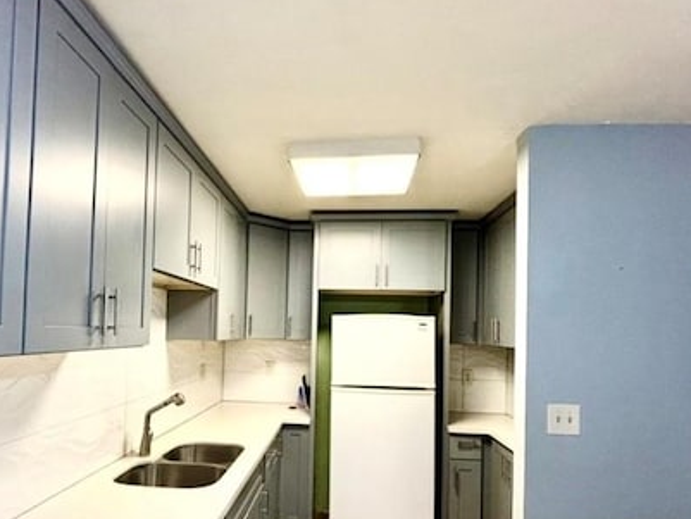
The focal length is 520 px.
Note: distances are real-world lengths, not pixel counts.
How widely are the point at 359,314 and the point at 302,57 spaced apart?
247 centimetres

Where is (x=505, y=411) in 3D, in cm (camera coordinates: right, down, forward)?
(122, 118, 411)

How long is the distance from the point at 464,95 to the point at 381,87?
31cm

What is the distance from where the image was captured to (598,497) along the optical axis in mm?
2091

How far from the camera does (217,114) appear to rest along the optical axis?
2.06m

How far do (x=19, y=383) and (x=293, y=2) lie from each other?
1.38m

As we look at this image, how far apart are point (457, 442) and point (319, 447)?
113 cm

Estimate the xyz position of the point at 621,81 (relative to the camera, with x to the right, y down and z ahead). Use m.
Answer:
(0.90, -0.58, 1.88)

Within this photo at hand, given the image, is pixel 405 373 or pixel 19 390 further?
pixel 405 373

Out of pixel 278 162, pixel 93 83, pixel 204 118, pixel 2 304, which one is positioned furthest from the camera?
pixel 278 162

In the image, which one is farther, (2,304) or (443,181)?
(443,181)

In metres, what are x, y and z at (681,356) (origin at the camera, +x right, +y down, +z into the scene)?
(1.29, 0.38, 2.15)

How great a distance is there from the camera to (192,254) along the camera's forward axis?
2.50m

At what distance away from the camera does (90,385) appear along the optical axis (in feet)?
6.50

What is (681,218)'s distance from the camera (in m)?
2.21

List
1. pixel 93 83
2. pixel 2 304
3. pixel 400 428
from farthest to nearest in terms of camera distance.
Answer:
pixel 400 428, pixel 93 83, pixel 2 304

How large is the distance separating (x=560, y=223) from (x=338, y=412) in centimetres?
193

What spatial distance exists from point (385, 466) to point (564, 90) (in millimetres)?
2475

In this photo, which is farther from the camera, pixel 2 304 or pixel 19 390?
pixel 19 390

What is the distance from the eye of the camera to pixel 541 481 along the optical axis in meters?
2.10

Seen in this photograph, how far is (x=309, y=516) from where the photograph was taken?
355 cm

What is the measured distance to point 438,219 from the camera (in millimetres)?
3725

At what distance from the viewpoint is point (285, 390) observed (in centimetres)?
414
